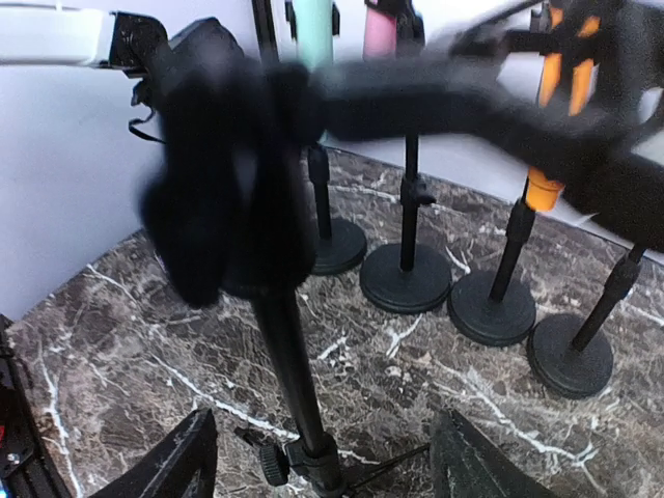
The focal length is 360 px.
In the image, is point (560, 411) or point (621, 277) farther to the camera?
point (560, 411)

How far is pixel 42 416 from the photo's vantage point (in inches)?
11.92

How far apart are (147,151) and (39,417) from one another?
47.7cm

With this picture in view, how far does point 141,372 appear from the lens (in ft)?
1.165

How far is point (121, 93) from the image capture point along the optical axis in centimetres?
50.2

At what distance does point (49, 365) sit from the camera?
360 mm

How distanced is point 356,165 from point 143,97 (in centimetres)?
42.0

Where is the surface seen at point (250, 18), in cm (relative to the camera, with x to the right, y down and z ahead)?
(-15.3, -49.6, 64.3)

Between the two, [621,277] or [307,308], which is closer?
[621,277]

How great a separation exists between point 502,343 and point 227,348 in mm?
301

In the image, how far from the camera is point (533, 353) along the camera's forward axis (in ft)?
1.039

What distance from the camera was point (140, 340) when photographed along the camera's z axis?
39.1 centimetres

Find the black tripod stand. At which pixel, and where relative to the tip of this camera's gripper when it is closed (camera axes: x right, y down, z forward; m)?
(285, 341), offset (-0.010, -0.028, -0.004)

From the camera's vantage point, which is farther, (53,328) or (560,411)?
(53,328)

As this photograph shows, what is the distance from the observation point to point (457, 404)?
303 mm

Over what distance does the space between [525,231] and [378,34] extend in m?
0.223

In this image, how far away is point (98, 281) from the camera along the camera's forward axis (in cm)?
48.0

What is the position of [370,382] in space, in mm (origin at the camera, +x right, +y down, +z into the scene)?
(48, 131, 333)
